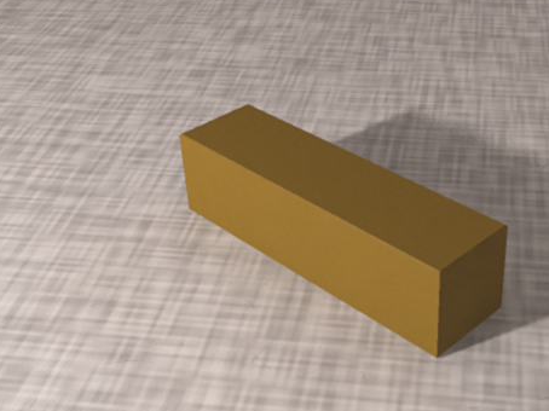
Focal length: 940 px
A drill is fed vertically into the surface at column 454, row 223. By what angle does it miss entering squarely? About 0°
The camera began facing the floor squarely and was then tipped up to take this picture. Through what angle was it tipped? About 57°
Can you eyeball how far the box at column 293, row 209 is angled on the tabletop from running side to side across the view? About 48°
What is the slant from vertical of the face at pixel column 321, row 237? About 0°
